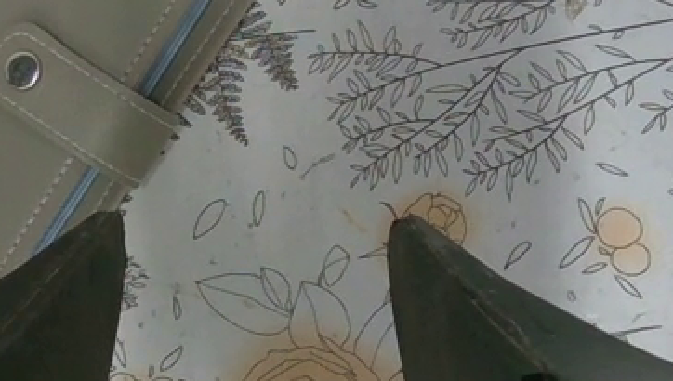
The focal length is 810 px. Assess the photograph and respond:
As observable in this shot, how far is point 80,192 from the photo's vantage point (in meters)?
0.195

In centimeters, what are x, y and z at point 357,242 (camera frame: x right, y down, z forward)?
(0.5, 1.3, 20.4)

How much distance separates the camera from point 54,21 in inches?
7.76

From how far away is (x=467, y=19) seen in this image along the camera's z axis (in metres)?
0.206

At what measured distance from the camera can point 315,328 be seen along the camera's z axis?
8.02 inches

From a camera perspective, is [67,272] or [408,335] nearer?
[67,272]

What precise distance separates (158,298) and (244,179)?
0.125 ft

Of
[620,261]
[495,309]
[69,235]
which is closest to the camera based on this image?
[495,309]

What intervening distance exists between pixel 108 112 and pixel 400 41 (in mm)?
76

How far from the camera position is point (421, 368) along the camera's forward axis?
0.411ft

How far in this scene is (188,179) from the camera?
21.0cm

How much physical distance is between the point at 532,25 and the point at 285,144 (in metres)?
0.069

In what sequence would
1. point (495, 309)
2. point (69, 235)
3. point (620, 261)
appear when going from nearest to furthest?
point (495, 309)
point (69, 235)
point (620, 261)

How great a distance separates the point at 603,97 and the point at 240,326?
0.106 meters

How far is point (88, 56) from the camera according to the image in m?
0.195

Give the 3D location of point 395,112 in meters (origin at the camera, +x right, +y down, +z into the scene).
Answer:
(0.014, -0.020, 0.206)

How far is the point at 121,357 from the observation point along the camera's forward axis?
20.8 cm

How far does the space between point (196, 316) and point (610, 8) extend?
13.0 centimetres

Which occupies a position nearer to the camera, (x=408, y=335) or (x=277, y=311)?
(x=408, y=335)

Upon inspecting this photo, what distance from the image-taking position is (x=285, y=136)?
0.684 feet

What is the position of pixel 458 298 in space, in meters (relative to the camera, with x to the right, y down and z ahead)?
(0.015, 0.013, 0.104)

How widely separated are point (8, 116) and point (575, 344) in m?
0.156

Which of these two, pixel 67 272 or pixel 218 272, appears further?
pixel 218 272
